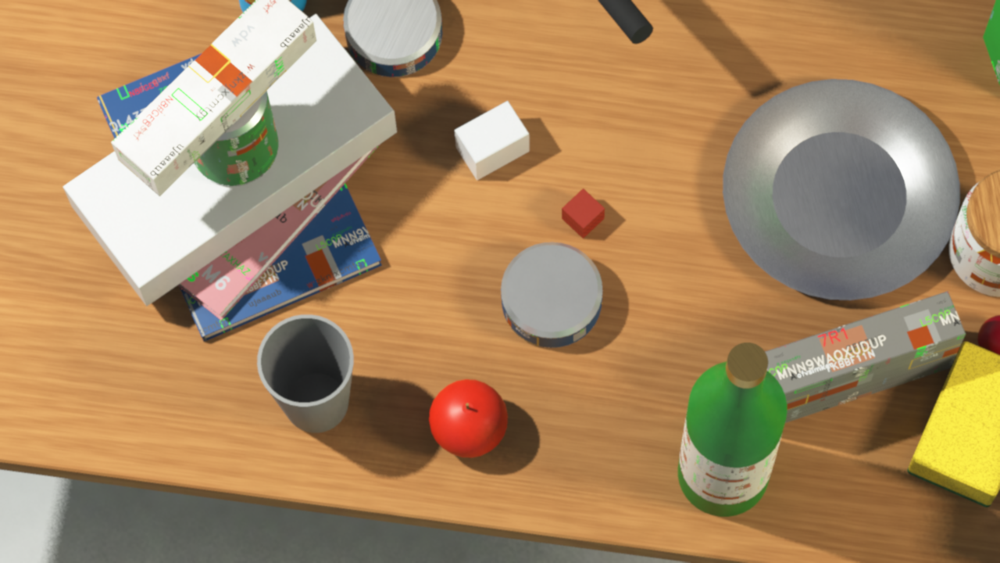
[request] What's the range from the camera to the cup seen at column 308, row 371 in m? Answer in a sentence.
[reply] The camera is 2.39 meters from the cup seen at column 308, row 371.
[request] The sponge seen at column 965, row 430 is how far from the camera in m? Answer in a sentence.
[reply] I'd say 2.33 meters.
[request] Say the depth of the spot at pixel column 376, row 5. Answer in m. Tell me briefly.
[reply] Roughly 2.47 meters from the viewpoint.
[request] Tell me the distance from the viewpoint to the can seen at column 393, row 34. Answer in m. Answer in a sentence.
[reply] That's 2.46 meters.
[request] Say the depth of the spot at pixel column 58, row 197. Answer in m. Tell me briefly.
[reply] Depth: 2.45 meters.
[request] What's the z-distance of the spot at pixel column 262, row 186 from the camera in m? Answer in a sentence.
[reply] The spot at pixel column 262, row 186 sits about 2.37 meters away.
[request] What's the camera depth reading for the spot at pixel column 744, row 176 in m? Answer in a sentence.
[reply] That's 2.44 meters.
